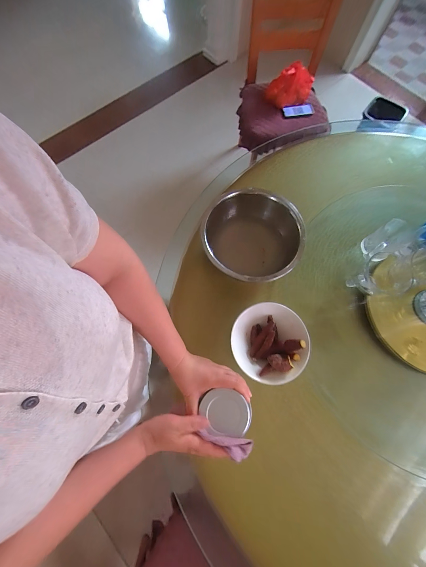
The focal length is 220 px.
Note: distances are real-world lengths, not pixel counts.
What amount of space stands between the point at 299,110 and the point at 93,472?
1.589 metres

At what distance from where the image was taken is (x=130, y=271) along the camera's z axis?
345mm

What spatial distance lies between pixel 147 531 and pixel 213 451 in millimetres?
1154

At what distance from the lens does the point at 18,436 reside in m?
0.176

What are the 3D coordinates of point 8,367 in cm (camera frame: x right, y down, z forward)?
(-15.4, 6.3, 16.8)

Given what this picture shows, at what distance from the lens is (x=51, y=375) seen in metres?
0.196

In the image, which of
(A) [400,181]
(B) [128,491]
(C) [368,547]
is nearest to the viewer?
(C) [368,547]

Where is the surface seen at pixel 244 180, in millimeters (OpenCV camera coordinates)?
(108, -351, 758)

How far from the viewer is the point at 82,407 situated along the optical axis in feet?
0.739

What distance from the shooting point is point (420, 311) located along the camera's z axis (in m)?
0.585

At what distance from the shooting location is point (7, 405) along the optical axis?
6.67 inches

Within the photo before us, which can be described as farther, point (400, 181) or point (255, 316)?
point (400, 181)

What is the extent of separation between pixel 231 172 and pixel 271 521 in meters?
1.532

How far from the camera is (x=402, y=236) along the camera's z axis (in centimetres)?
57.0

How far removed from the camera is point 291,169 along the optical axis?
2.374ft

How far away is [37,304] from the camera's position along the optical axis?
181 millimetres

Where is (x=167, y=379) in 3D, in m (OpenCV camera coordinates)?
(-0.152, 0.323, 0.749)

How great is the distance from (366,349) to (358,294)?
0.167 metres

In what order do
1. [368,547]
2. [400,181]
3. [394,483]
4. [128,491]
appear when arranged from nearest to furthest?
[368,547], [394,483], [400,181], [128,491]

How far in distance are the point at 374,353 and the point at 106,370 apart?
706mm

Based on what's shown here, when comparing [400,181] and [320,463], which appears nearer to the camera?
[320,463]

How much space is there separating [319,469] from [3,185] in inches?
27.84
